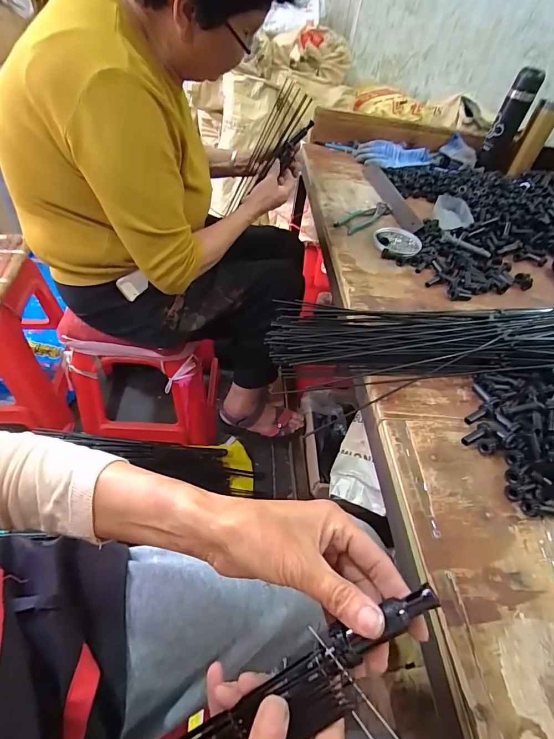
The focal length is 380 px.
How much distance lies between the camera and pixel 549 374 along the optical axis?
0.511 m

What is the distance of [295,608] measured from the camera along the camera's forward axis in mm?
363

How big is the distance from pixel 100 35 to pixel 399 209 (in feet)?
1.910

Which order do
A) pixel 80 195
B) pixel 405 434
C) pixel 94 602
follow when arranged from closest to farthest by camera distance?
pixel 94 602 → pixel 405 434 → pixel 80 195

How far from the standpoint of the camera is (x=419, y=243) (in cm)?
71.6

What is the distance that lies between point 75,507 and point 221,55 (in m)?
0.619

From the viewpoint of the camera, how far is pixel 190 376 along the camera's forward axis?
3.129 ft

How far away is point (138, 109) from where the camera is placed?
518 millimetres

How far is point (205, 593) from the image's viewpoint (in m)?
0.372

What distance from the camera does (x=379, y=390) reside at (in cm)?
47.7

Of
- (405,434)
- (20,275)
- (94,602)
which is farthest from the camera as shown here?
(20,275)

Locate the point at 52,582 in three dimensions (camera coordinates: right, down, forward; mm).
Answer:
(-220, 209, 375)

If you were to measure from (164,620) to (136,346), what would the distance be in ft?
2.033

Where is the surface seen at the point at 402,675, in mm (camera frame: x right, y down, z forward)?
(283, 689, 859)

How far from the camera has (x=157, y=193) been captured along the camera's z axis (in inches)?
22.71

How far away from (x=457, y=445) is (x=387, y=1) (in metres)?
2.548

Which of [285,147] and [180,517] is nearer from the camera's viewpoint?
[180,517]

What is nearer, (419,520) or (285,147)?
(419,520)

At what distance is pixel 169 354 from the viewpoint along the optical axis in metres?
0.881

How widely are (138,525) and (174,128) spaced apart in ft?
1.861

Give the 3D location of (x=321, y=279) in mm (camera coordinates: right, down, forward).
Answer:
(139, -280, 1186)

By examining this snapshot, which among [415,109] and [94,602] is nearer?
[94,602]

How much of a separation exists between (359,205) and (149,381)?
90.8 cm
